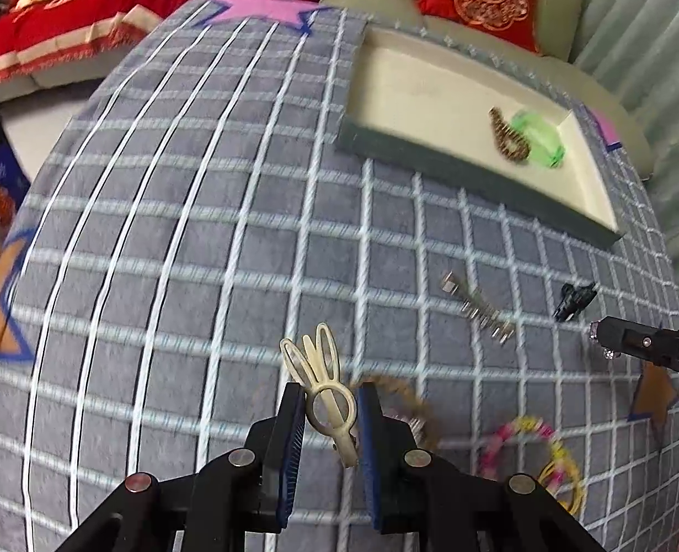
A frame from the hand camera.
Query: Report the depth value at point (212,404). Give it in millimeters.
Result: 161 millimeters.
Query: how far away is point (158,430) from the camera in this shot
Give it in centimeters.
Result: 14.9 centimeters.
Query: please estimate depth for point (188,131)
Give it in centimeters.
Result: 23.3 centimeters.
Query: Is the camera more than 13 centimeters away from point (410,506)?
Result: No.
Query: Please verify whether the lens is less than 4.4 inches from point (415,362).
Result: No.
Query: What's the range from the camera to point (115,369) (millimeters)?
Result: 156 millimeters.
